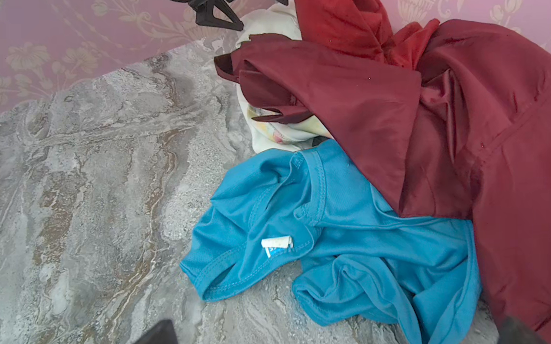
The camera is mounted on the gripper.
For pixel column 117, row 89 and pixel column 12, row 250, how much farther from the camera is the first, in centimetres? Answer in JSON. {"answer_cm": 16}
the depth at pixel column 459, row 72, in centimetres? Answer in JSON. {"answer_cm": 28}
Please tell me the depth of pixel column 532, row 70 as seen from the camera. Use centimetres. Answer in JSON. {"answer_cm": 26}
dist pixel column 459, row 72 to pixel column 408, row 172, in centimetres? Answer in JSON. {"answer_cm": 10}
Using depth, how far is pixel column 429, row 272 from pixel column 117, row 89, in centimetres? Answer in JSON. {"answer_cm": 50}
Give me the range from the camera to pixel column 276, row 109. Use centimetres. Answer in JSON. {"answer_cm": 31}
